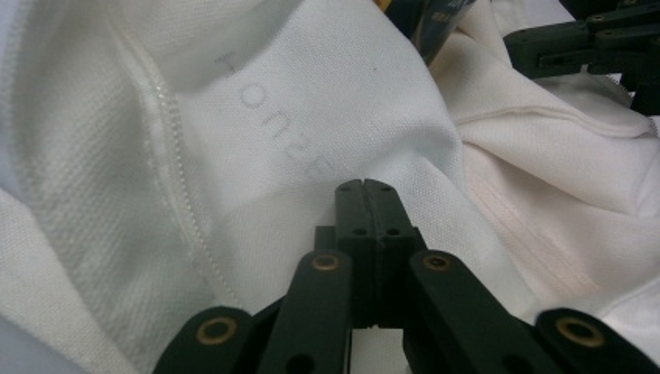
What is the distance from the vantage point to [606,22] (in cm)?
17.1

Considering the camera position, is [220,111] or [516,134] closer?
[220,111]

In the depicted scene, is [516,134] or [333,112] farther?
[516,134]

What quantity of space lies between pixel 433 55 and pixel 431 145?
0.051 m

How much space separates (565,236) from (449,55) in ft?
0.324

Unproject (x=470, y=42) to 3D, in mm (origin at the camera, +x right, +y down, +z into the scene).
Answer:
(68, -69, 161)

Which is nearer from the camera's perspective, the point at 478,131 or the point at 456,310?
the point at 456,310

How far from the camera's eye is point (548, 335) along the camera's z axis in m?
0.054

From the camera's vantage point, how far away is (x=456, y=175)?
3.97 inches

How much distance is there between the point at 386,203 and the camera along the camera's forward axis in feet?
0.288

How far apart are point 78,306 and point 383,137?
0.349ft

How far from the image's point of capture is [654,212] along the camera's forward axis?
0.146m

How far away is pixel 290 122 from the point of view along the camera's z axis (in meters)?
0.107

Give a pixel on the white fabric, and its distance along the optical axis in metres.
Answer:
(312, 100), 0.108 metres

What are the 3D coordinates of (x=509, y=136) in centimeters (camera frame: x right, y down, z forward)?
(7.3, -2.0, 13.5)

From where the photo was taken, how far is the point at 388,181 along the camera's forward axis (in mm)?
99

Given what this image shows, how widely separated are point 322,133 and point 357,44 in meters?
0.032

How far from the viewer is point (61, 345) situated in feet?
0.315
